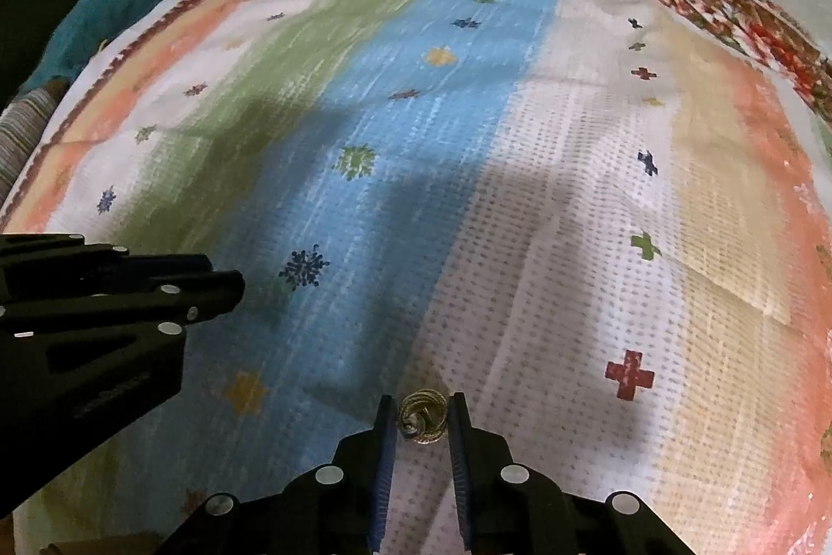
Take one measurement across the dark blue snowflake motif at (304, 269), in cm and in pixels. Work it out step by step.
True size ≈ 2.2 cm
Endpoints: (292, 289), (319, 246)
Apparent size = √((319 − 292)² + (289 − 246)²) = 51 px
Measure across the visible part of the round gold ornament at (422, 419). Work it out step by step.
True size ≈ 2.0 cm
Endpoints: (422, 389), (422, 444)
Apparent size = 444 − 389 = 55 px
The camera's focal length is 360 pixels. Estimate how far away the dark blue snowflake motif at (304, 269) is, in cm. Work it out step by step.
Distance from the camera = focal length × true size ÷ apparent size = 360 × 2.2 ÷ 51 = 15.5 cm
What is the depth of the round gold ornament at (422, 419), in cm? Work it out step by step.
Distance from the camera = focal length × true size ÷ apparent size = 360 × 2.0 ÷ 55 = 13.1 cm
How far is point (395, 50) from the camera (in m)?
0.195
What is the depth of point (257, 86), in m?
0.191
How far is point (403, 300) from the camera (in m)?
0.140
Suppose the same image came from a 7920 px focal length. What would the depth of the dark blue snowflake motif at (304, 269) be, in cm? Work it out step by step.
Distance from the camera = focal length × true size ÷ apparent size = 7920 × 2.2 ÷ 51 = 341.6 cm
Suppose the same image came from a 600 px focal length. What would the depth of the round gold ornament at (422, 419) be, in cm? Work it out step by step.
Distance from the camera = focal length × true size ÷ apparent size = 600 × 2.0 ÷ 55 = 21.8 cm
